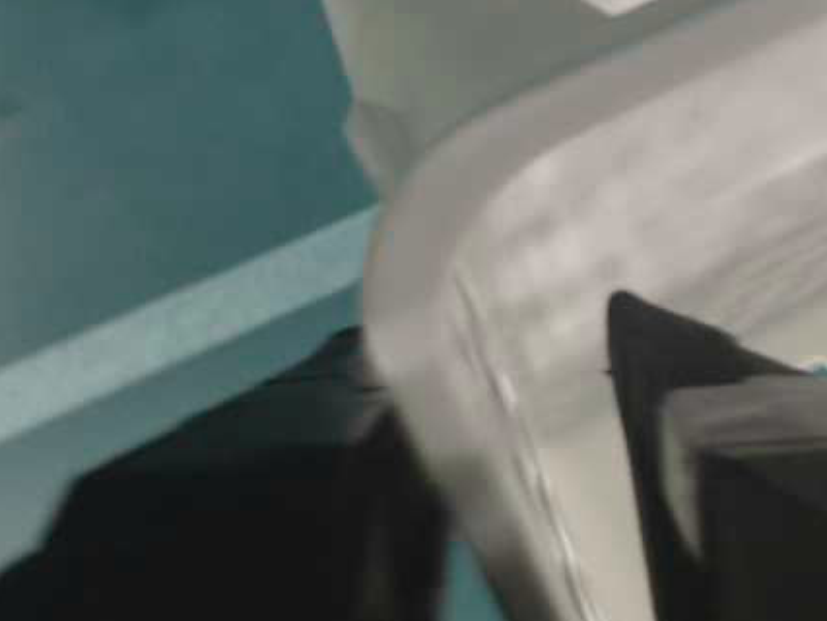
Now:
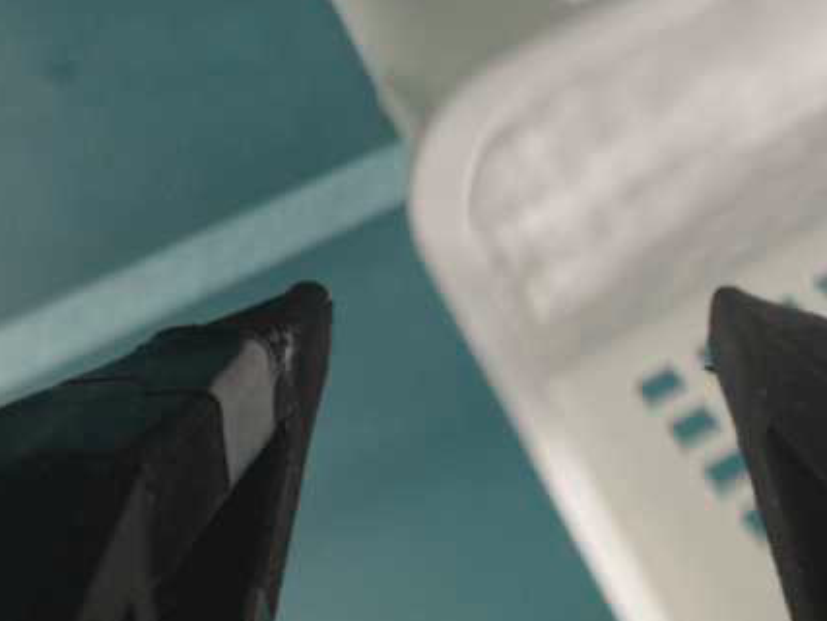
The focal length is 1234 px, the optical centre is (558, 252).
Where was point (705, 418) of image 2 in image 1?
hidden
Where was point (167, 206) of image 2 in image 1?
[126, 266]
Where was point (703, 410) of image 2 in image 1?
hidden
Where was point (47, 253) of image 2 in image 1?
out of view
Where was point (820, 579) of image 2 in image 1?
on the gripper
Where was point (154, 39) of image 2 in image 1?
[115, 79]
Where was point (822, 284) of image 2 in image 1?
out of view
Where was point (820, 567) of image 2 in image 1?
on the gripper
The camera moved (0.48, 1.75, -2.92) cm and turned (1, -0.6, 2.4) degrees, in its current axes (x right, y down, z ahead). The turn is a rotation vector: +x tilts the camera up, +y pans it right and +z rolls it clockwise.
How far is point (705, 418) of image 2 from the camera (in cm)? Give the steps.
In image 1: hidden, so can't triangulate
Depth by eye: about 26.5 cm
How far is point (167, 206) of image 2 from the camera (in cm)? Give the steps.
In image 1: (126, 266)
Lens distortion: small
Corrected for the turn = (126, 266) rotated by (-1, 0.6, -2.4) degrees = (142, 305)
Shift in y = 305 - 206 = 99 px
Pixels from centre = 305 - 252 = 53 px
Depth = (focal length * move down - pixels from centre * move ahead) / shift = (1234 * 1.75 - 53 * (-2.92)) / 99 = (2159.5 - (-154.76)) / 99 = 2314.26 / 99 = 23.4 cm
